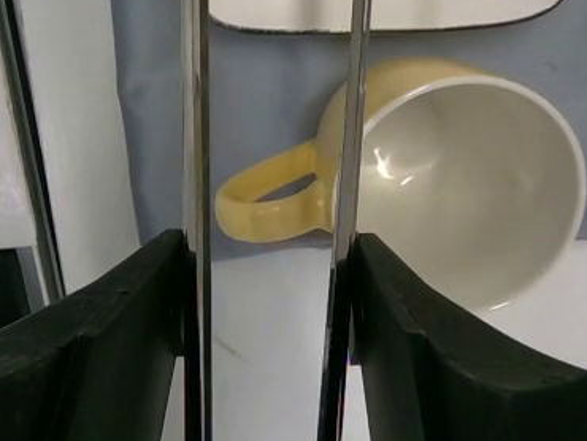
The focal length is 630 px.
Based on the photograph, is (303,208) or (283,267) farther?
(283,267)

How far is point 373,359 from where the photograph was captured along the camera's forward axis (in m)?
0.12

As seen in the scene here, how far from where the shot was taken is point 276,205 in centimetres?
19.7

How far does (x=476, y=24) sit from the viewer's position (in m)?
0.24

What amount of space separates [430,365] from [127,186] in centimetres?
24.0

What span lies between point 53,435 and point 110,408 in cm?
2.1

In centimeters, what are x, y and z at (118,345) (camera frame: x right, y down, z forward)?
(-2.7, 1.9, 9.7)

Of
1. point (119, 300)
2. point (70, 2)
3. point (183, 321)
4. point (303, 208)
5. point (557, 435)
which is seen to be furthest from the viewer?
point (70, 2)

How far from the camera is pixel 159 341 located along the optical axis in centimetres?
12.4

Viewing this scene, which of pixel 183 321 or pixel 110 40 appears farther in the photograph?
pixel 110 40

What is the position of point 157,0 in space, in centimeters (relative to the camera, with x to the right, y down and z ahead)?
(-5.7, -9.2, 25.4)

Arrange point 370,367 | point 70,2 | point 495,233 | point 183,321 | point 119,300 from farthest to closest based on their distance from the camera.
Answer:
point 70,2
point 495,233
point 183,321
point 370,367
point 119,300

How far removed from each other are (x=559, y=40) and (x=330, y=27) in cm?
10.8

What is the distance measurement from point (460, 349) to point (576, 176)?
13.2 centimetres

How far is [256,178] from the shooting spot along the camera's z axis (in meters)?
0.23

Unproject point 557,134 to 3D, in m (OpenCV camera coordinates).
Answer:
(0.081, -0.026, 0.188)

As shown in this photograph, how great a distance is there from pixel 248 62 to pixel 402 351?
201mm

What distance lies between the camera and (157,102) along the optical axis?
0.888ft

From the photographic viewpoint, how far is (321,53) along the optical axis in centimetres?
26.3

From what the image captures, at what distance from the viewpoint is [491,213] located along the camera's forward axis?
22.7 centimetres

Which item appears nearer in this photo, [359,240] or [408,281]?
[408,281]

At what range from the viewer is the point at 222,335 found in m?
0.33

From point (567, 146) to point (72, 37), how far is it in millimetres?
204
